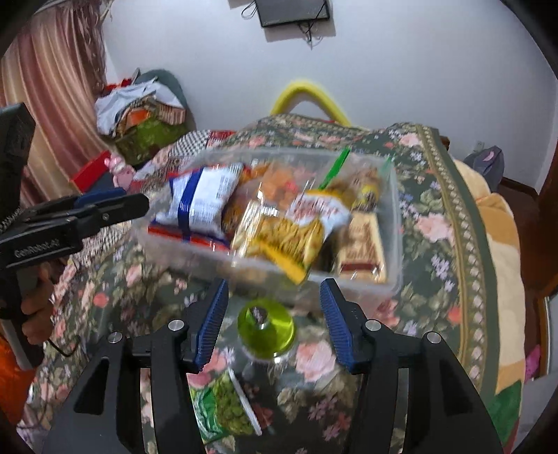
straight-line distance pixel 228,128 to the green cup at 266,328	161.3 cm.
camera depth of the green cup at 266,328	14.8 cm.
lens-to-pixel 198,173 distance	19.8 cm.
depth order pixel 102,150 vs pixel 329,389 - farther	Pixel 102,150.
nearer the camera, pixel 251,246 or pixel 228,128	Pixel 251,246.
